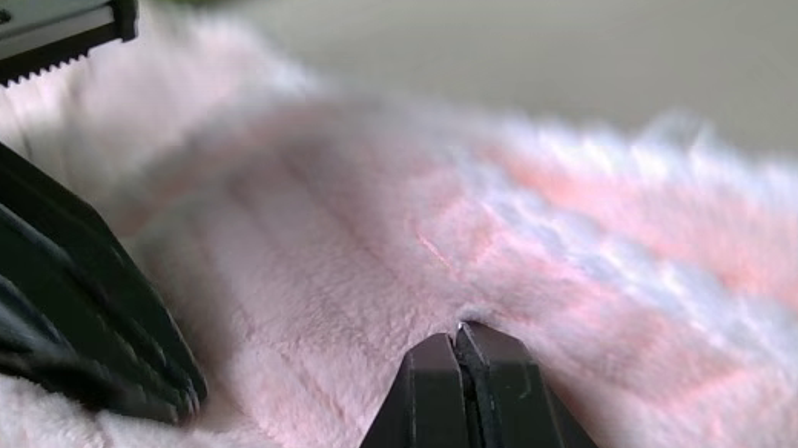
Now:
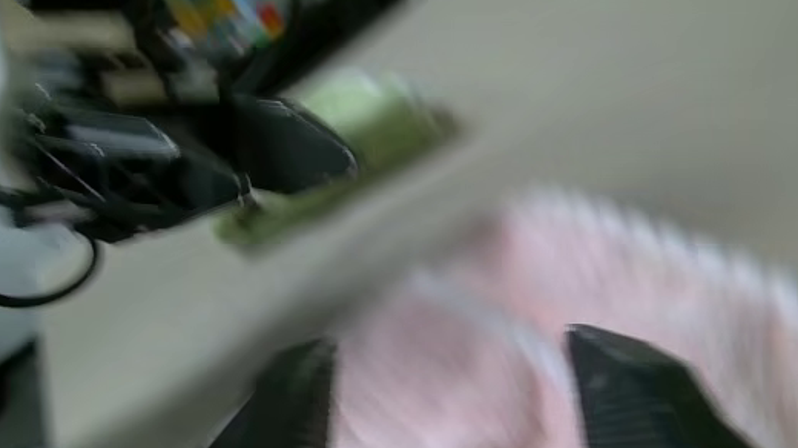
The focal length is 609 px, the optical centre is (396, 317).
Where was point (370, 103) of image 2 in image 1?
out of view
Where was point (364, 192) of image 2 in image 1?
[196, 15]
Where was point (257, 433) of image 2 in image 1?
on the gripper
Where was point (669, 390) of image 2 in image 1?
on the gripper
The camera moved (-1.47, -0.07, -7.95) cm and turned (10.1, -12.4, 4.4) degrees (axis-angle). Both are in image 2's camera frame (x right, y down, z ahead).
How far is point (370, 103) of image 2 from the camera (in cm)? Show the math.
Match in image 1: out of view, so can't triangulate
Depth ≈ 38.4 cm
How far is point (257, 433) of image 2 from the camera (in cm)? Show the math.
Match in image 1: it moves with the camera, so can't triangulate
Depth ≈ 7.1 cm
